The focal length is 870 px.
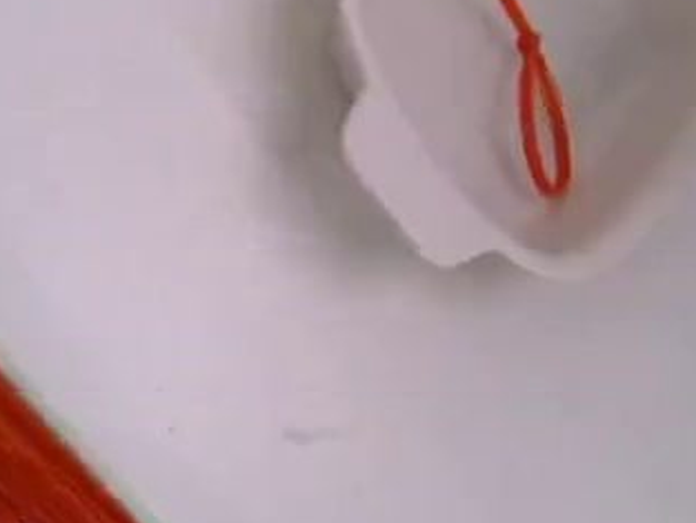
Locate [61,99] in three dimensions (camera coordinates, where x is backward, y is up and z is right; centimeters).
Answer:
(-25.1, 4.7, -8.3)

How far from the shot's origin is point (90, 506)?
225mm

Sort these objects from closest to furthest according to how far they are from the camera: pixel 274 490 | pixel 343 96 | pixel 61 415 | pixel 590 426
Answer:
pixel 61 415 → pixel 274 490 → pixel 343 96 → pixel 590 426

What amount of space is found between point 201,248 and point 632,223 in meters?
0.154

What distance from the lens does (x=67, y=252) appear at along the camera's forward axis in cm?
24.5

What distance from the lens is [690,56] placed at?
0.366 m

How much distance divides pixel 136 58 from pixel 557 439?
20.0 cm

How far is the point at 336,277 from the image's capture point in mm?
288

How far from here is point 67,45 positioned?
25.5cm

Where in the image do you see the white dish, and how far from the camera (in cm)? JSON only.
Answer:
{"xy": [414, 190], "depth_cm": 25.8}

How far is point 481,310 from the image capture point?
31.7 centimetres

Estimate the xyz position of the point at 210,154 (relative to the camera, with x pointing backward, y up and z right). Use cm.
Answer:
(-27.2, 3.4, -4.3)

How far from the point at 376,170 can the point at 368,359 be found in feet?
0.224

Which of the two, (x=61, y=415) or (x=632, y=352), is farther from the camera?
(x=632, y=352)

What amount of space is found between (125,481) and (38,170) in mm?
89

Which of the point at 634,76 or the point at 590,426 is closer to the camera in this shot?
the point at 590,426

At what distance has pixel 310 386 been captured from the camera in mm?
276

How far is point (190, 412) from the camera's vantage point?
0.255 meters
